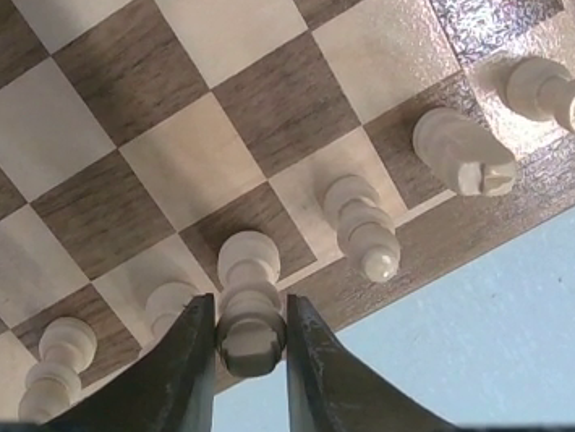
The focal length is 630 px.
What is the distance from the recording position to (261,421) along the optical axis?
241 mm

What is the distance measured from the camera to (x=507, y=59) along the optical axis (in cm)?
17.4

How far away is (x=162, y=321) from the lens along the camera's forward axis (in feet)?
0.59

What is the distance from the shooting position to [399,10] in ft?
0.55

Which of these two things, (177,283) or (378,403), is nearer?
(378,403)

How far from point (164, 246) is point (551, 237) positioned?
0.438 ft

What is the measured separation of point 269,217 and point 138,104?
0.161 feet

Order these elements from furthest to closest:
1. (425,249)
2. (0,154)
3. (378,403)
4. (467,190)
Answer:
(425,249)
(0,154)
(467,190)
(378,403)

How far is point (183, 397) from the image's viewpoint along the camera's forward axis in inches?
3.35

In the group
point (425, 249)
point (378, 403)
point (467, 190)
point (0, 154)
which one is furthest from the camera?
point (425, 249)

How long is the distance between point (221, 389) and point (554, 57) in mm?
140

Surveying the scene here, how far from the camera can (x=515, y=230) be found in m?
0.19

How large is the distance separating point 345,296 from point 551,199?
6.8 centimetres

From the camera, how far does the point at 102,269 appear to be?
0.19 meters

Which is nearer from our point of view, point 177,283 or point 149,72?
point 149,72

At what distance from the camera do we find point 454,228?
7.54 inches

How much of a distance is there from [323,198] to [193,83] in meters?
0.05

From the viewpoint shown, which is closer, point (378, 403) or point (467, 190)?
point (378, 403)

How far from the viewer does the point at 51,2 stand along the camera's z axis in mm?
158

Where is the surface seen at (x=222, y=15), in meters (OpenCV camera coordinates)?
(-0.017, -0.052, 0.163)

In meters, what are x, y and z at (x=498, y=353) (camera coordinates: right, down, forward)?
(0.078, 0.051, 0.239)

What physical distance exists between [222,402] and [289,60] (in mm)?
132

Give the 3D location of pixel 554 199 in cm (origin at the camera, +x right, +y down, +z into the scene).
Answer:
(7.9, -0.5, 19.1)
